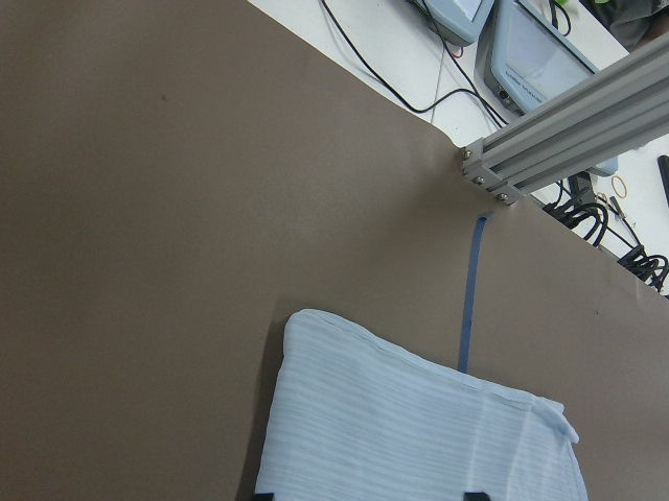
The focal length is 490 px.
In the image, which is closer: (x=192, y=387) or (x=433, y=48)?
(x=192, y=387)

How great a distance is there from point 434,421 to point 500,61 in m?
0.554

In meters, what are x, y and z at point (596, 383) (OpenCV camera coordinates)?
(0.256, 0.128, 0.475)

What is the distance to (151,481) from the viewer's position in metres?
0.241

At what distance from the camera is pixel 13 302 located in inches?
9.09

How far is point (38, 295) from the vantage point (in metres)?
0.237

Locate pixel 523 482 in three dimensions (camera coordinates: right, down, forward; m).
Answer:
(0.148, 0.181, 0.381)

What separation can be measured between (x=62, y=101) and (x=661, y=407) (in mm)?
626

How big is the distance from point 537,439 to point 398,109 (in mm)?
304

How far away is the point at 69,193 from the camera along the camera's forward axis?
0.259 m

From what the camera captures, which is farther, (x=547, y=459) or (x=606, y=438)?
(x=606, y=438)

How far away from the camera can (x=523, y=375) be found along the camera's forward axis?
419 mm

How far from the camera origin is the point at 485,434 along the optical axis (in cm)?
37.3

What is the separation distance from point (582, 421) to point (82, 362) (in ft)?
1.384

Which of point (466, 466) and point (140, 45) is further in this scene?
point (466, 466)

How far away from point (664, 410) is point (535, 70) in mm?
510

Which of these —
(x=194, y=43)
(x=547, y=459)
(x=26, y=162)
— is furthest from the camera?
(x=547, y=459)

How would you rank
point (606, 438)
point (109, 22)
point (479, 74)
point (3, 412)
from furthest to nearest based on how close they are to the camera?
point (479, 74) > point (606, 438) > point (109, 22) > point (3, 412)

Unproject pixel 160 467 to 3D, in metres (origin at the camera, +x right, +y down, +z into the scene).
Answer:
(-0.088, 0.108, 0.246)

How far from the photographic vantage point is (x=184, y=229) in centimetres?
28.8

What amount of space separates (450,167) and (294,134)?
0.158 m

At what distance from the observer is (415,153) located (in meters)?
0.422

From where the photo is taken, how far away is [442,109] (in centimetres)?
63.9
